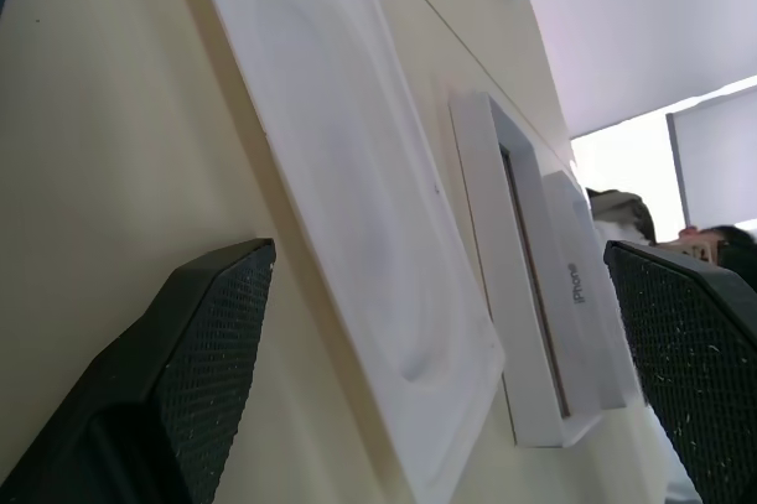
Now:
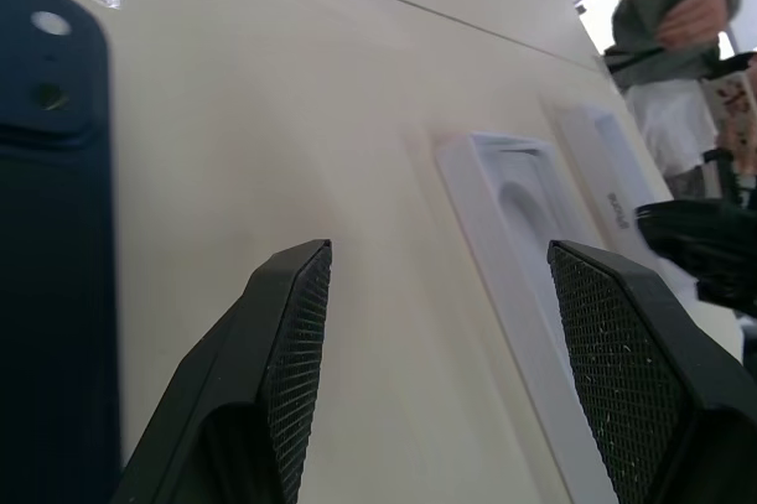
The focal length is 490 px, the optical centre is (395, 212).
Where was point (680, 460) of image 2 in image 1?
on the gripper
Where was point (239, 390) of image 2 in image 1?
on the gripper
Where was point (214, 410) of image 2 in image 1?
on the gripper
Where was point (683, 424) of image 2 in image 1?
on the gripper
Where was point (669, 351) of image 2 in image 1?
on the gripper
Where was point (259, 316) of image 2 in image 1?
on the gripper
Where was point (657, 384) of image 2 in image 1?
on the gripper
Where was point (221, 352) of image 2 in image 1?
on the gripper
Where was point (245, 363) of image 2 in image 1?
on the gripper
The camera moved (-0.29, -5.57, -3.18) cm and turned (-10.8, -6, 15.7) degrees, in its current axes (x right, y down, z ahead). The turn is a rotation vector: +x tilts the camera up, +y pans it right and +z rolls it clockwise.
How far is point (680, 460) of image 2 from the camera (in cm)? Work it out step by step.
Match in image 1: it moves with the camera, so can't triangulate
Depth: about 5.9 cm
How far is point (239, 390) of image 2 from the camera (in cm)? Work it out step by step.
Match in image 1: it moves with the camera, so can't triangulate
Depth: about 6.0 cm
